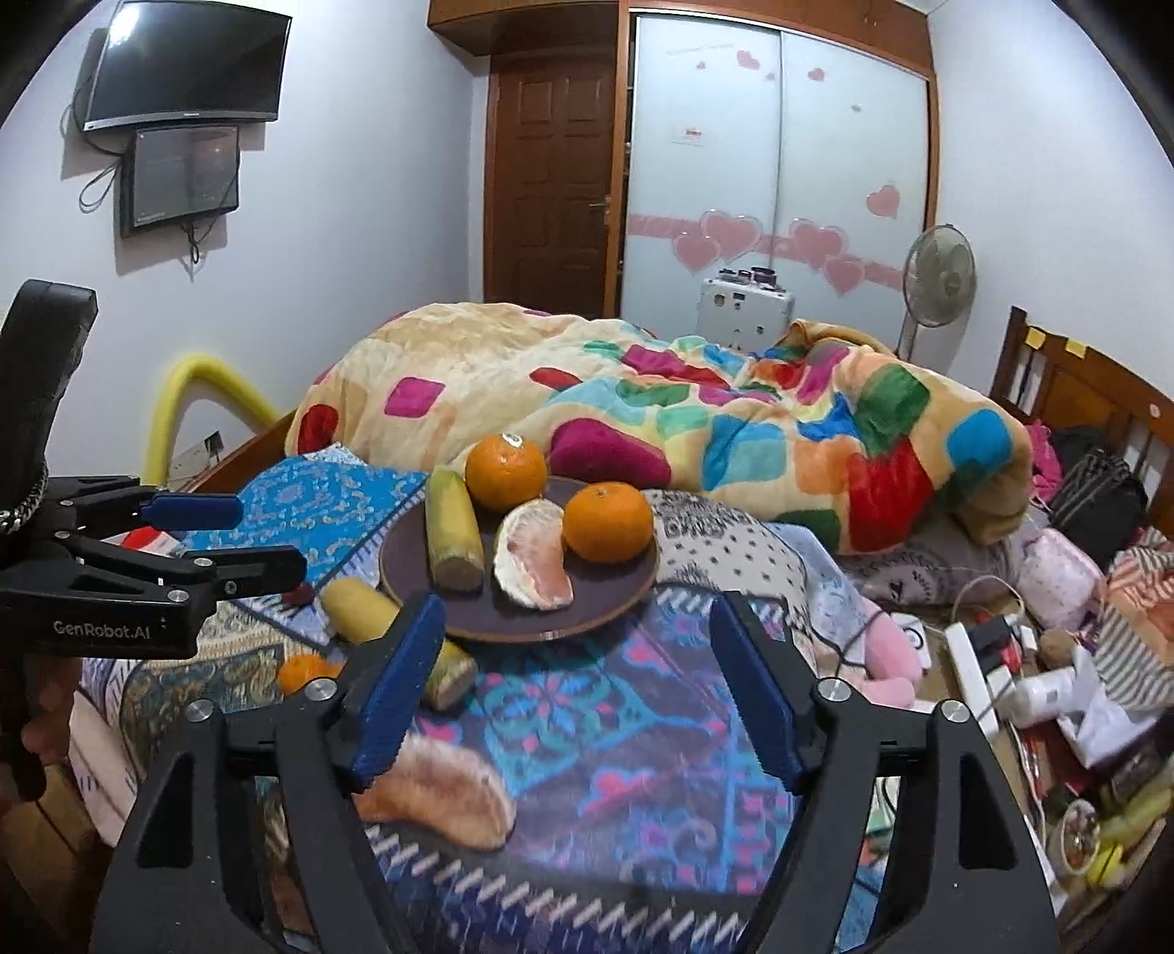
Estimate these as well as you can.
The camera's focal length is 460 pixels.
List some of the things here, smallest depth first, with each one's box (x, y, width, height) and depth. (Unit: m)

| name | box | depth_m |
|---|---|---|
| orange fruit | [277, 654, 65, 42] | 0.194 |
| sugarcane piece | [320, 577, 158, 134] | 0.234 |
| sugarcane piece | [425, 468, 60, 124] | 0.269 |
| orange fruit | [494, 498, 80, 113] | 0.286 |
| brown round plate | [379, 477, 278, 166] | 0.286 |
| orange fruit | [563, 482, 91, 82] | 0.299 |
| orange fruit | [464, 434, 84, 80] | 0.342 |
| pink plush toy | [860, 597, 62, 111] | 0.401 |
| colorful patchwork blanket | [286, 304, 746, 249] | 0.648 |

